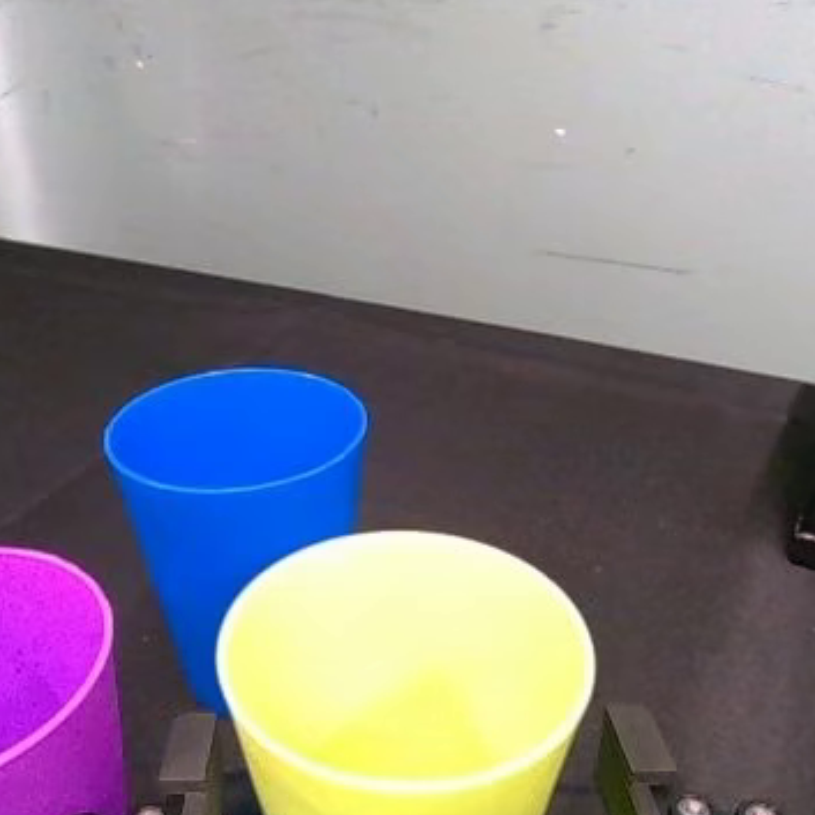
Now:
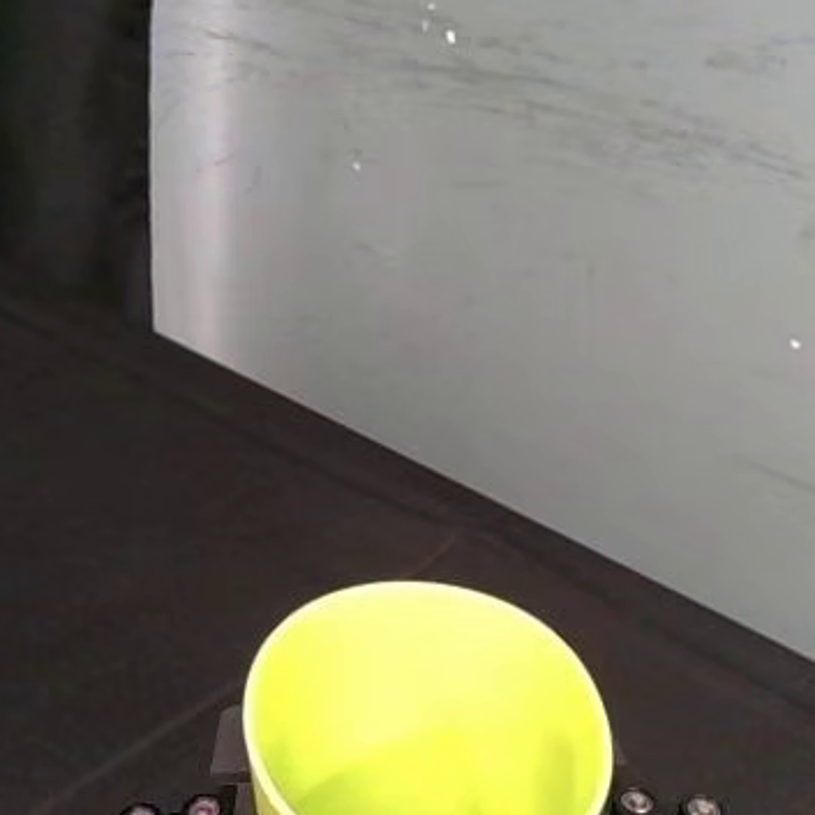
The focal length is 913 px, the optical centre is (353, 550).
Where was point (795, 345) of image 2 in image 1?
[559, 131]
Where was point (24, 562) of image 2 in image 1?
out of view
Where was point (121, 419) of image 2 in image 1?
out of view
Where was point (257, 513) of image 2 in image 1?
[108, 337]
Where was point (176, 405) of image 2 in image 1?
[13, 279]
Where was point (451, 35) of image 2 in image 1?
out of view
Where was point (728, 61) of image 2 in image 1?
out of view
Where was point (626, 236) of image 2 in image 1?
[396, 68]
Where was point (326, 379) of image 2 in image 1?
hidden
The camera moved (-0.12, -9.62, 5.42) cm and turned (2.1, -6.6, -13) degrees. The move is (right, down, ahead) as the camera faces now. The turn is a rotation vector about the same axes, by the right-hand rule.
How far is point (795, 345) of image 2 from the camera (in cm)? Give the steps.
In image 1: (559, 131)
Lens distortion: small
With the camera's turn undone = (559, 131) rotated by (-2.1, 6.6, 13) degrees = (757, 225)
Parallax in y = 225 - 345 = -120 px
Pixels from centre = 225 - 550 = -325 px
Depth = (focal length × move down - pixels from centre × move ahead) / parallax = (913 × (-9.62) - (-325) × 5.42) / (-120) = (-8783.06 - (-1761.5)) / (-120) = -7021.56 / (-120) = 58.5 cm
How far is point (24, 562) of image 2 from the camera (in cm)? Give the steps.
In image 1: out of view, so can't triangulate
Depth ≈ 38.8 cm
